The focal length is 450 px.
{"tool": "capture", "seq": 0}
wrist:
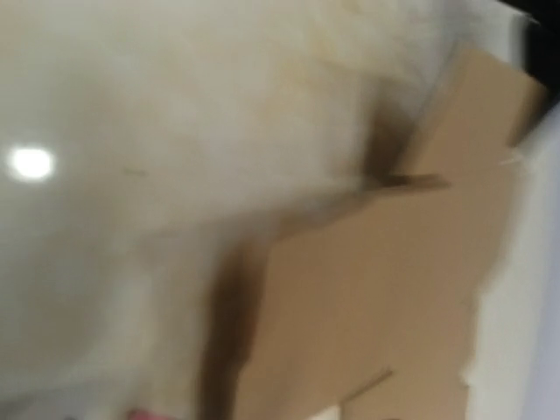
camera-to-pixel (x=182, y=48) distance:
12.4cm.
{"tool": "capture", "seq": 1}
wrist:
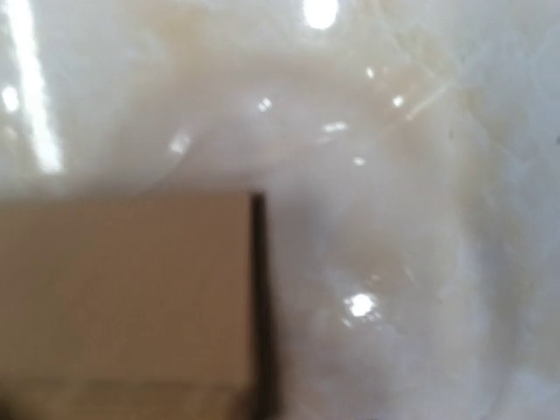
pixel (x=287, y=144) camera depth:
11.1cm.
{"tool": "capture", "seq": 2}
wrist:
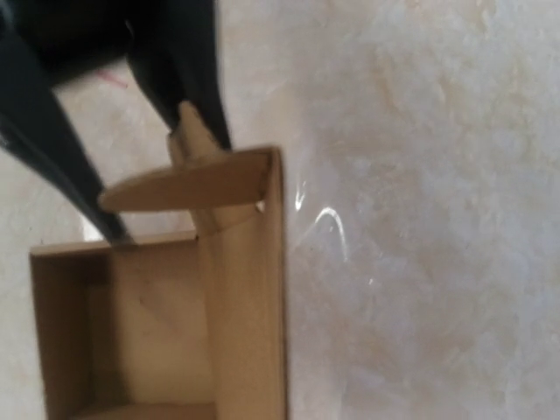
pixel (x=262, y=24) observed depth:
37.0cm.
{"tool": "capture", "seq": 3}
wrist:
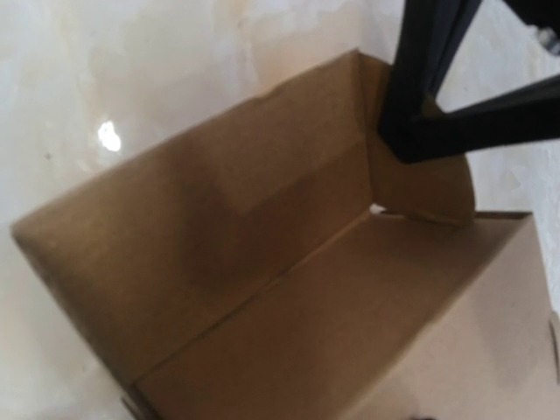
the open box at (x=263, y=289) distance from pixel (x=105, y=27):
8.6cm.
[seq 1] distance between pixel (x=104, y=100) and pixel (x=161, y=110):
1.5cm.
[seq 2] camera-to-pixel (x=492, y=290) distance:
30.3cm.
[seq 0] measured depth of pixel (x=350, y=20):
18.2cm.
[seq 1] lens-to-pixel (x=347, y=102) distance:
10.9cm.
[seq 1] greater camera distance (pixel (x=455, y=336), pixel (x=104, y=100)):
Pixel (x=455, y=336).
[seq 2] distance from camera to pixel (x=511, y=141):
32.9cm.
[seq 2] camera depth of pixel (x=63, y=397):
27.0cm.
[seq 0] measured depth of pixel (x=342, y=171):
18.4cm.
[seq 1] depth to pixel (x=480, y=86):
10.9cm.
